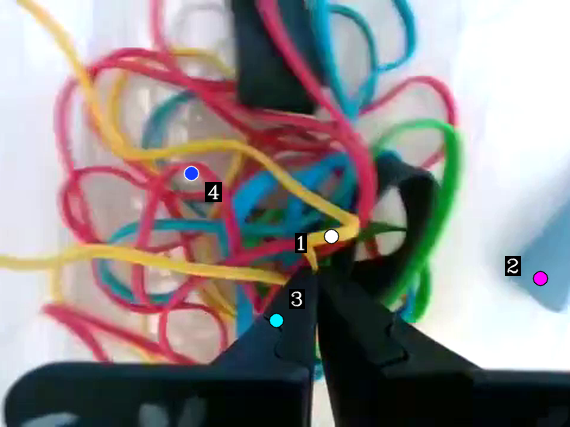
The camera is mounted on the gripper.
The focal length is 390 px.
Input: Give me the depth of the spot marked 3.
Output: The spot marked 3 sits about 7 cm away.
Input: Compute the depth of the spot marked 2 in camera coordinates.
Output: Around 14 cm.
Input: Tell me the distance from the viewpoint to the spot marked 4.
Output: Depth: 12 cm.
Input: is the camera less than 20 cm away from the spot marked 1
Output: yes
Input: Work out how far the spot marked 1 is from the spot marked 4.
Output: ~5 cm
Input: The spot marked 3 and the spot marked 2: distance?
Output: Close to 11 cm.
